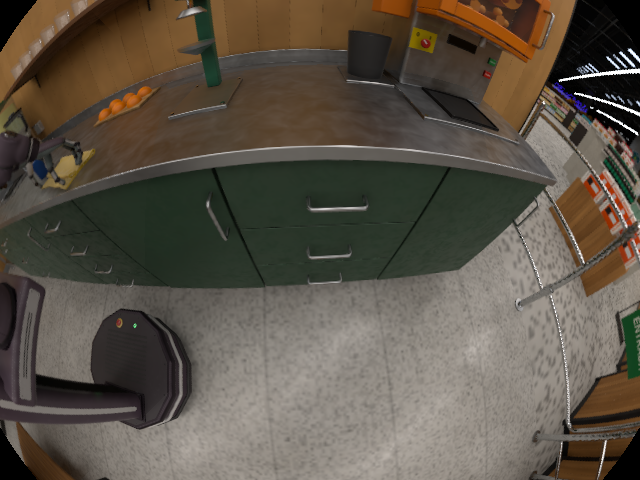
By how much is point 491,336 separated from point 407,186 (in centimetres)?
124.5

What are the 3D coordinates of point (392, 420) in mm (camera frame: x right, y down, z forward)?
(359, 895, 813)

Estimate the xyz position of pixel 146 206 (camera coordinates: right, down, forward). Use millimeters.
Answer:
(-474, -92, 478)

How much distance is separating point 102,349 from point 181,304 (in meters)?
0.558

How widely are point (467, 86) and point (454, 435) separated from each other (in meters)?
1.672

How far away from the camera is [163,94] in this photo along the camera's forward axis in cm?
59.4

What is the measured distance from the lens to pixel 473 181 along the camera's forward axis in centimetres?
51.0

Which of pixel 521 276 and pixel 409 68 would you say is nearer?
pixel 409 68

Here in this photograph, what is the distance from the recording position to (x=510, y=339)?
100.2 centimetres

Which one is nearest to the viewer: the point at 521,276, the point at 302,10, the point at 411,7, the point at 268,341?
the point at 411,7

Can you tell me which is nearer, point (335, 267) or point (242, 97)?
point (242, 97)

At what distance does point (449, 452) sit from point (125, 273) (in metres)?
1.976

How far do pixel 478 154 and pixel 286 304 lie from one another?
1.050 metres

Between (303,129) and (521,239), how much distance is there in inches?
63.94

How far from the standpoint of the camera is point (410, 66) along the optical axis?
0.542 m

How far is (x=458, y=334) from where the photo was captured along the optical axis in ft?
3.433

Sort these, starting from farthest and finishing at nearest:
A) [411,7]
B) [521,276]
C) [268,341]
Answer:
[521,276]
[268,341]
[411,7]

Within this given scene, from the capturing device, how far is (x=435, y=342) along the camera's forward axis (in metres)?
1.028

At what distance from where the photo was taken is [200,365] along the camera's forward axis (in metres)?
0.909

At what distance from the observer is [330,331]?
41.69 inches

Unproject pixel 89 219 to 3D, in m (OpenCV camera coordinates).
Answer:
(-0.784, -0.070, 0.467)

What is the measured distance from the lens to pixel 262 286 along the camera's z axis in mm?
1037

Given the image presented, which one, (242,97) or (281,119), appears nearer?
(281,119)
